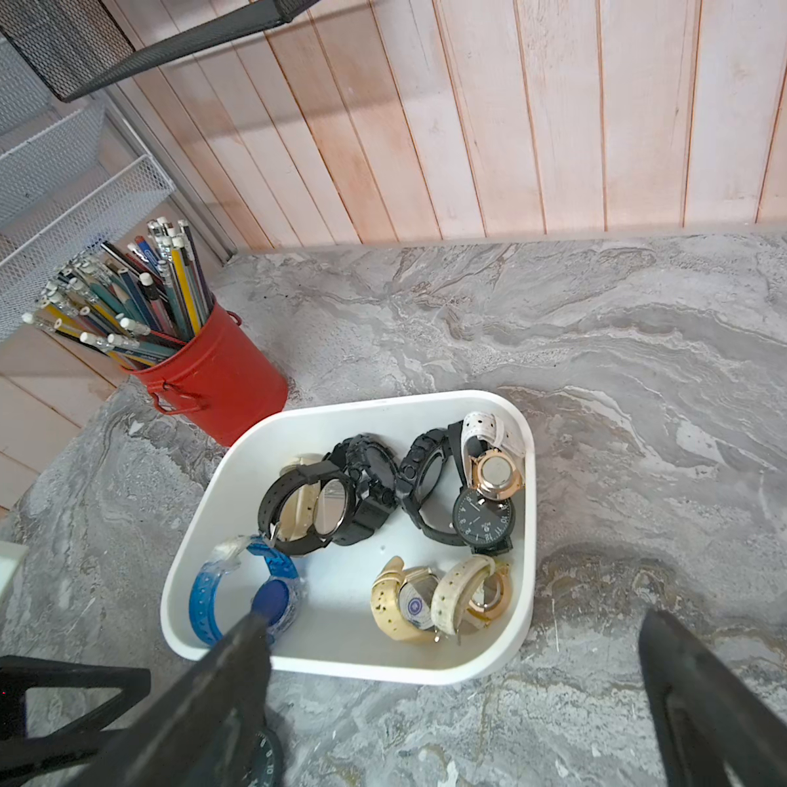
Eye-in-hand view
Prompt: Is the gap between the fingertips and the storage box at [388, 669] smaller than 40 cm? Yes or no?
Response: yes

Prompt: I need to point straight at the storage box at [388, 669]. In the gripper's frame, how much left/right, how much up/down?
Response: left: 3.6 cm / down: 12.7 cm

